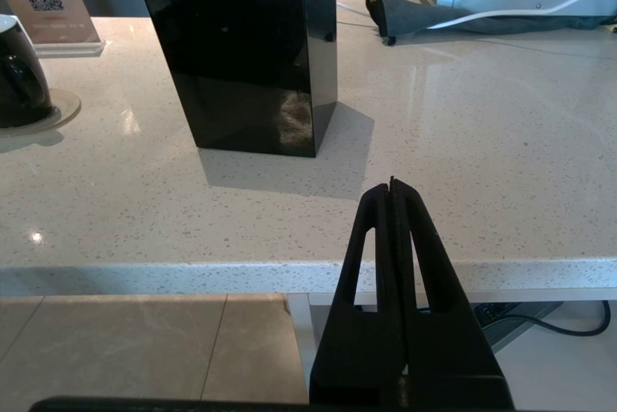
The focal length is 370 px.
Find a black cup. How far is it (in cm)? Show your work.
Pixel: (12, 75)
Edge pixels: (22, 26), (22, 125)
Apparent size = 125 - 26 = 99 px
True size: about 10.4 cm
Distance from the camera = focal length * true size / apparent size = 370 * 10.4 / 99 = 38.9 cm
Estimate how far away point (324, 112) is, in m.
0.395
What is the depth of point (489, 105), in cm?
46.4
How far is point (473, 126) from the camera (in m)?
0.429
